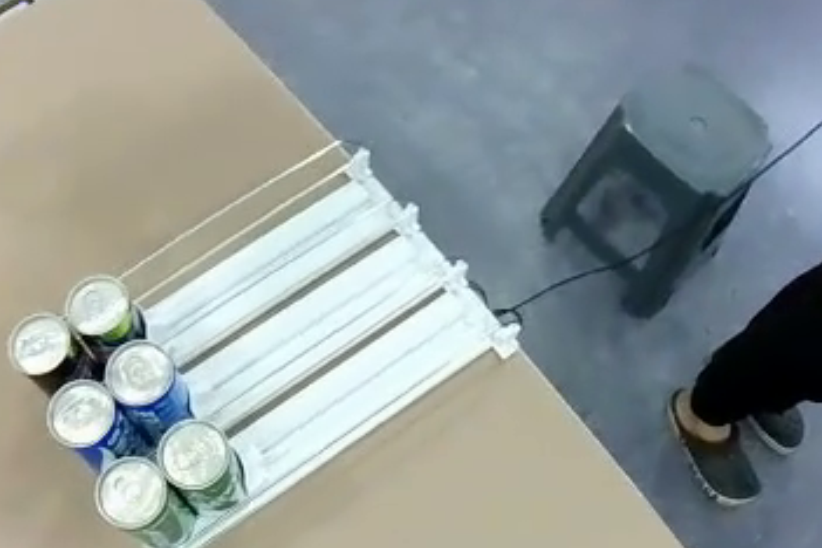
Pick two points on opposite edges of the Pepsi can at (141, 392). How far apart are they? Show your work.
Physical size ≈ 4.7 cm
Edge pixels: (122, 405), (174, 370)
Apparent size = √((174 − 122)² + (405 − 370)²) = 63 px
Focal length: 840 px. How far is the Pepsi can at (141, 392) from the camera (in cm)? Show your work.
Depth = focal length × physical size ÷ apparent size = 840 × 4.7 ÷ 63 = 62.7 cm
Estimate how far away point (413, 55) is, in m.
1.978
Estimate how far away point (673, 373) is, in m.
1.735
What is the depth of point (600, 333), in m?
1.758
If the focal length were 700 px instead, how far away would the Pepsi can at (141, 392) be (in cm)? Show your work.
Depth = focal length × physical size ÷ apparent size = 700 × 4.7 ÷ 63 = 52.2 cm
